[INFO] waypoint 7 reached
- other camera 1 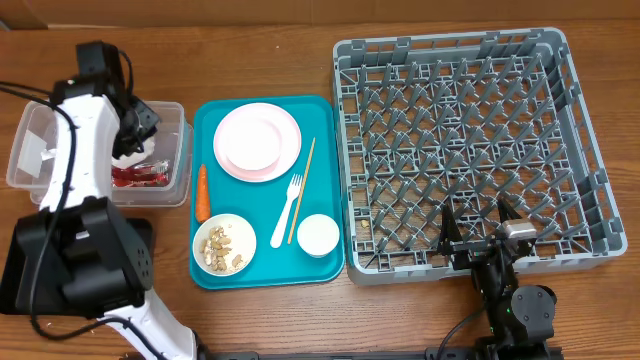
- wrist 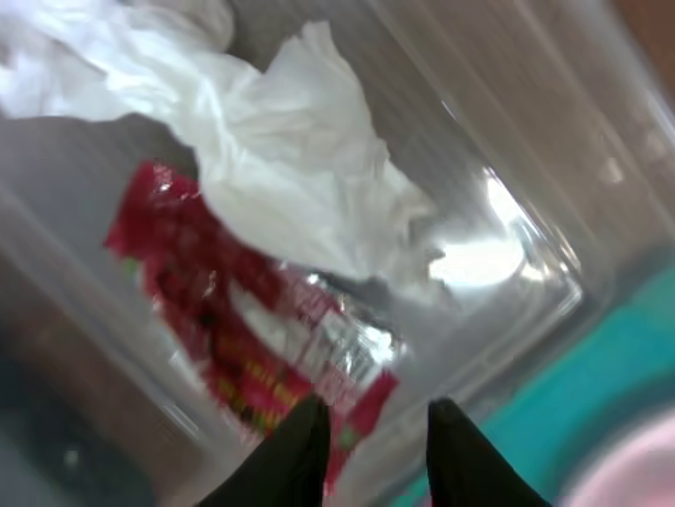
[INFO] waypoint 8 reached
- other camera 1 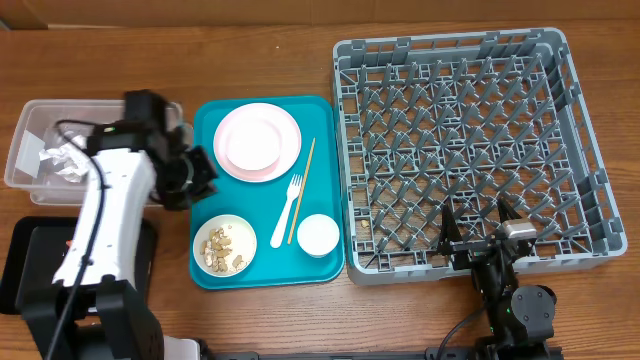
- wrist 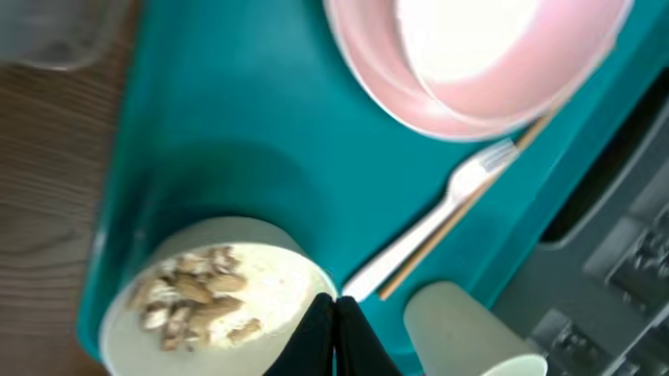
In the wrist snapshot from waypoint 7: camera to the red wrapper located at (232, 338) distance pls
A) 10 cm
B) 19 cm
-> B
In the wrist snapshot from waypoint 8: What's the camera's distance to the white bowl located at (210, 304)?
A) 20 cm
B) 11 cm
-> A
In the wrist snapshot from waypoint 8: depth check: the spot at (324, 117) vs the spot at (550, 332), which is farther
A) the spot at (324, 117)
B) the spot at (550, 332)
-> B
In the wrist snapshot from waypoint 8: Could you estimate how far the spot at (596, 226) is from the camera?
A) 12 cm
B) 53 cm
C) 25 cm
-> C
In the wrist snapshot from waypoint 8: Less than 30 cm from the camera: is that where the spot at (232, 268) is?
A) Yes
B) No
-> A
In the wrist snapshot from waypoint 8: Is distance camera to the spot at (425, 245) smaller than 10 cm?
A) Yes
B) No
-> B
